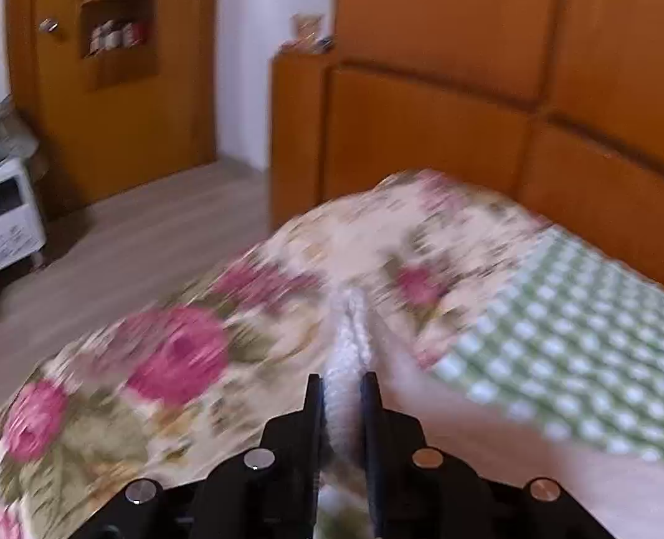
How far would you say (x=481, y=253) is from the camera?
0.332 metres

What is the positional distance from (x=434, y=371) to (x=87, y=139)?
1814mm

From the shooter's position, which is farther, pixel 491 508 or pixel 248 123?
pixel 248 123

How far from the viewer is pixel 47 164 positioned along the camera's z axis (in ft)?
4.106

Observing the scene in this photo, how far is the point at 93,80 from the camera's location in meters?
1.322

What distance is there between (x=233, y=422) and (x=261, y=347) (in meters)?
0.043

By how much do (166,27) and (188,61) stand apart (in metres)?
0.217

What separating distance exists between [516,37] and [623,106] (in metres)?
0.163

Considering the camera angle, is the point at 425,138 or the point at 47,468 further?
the point at 425,138

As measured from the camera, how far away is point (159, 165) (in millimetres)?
1748

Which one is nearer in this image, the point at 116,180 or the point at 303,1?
the point at 303,1

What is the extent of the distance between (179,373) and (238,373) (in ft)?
0.098

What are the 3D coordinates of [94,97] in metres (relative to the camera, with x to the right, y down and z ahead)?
(-1.068, -0.793, 1.362)

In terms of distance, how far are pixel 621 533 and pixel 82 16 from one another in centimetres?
202.2

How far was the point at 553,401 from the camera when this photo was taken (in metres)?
0.214

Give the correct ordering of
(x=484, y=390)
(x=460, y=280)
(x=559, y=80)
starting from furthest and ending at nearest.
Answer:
(x=559, y=80)
(x=460, y=280)
(x=484, y=390)

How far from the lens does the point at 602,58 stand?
1.061 ft

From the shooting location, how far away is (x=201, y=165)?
1.926m

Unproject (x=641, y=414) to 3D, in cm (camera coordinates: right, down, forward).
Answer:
(23.1, 10.4, 20.0)

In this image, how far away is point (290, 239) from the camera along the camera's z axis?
256mm

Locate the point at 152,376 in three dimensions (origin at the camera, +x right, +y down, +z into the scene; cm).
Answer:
(-9.1, 5.3, 17.3)

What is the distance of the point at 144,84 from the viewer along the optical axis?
150.4cm

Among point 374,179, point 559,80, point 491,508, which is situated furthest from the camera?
point 374,179
